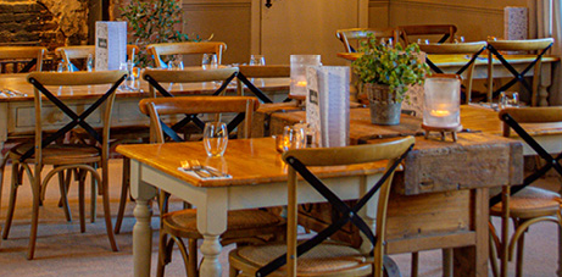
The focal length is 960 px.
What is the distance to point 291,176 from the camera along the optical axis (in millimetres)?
2760

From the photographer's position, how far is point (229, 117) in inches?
208

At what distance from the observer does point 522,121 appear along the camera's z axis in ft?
11.8

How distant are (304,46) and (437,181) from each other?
639cm

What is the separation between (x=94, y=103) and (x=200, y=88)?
2.42 ft

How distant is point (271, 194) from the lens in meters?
2.96

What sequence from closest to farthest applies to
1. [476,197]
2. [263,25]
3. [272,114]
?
1. [476,197]
2. [272,114]
3. [263,25]

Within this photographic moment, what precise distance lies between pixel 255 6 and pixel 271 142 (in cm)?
572

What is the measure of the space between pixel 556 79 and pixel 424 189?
3.94m

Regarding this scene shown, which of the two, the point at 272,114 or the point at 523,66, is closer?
the point at 272,114

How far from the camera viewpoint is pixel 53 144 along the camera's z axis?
5177 mm

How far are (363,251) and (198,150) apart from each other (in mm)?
728

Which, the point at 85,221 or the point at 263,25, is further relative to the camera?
the point at 263,25

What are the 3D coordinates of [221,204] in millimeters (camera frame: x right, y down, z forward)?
(-181, 199, 2889)

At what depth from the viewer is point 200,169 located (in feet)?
10.00

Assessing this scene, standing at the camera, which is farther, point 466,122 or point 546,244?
point 546,244

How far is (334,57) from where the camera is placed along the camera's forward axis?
9748 millimetres

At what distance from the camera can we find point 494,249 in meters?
4.03

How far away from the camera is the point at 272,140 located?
3.64 m

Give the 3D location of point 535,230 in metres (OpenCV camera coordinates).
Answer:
(1.40, 0.50, 5.29)

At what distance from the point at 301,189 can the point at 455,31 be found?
199 inches

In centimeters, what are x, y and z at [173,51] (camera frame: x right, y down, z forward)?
(-71, -57, 629)

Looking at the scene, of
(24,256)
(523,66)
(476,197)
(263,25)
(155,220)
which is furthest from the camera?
(263,25)
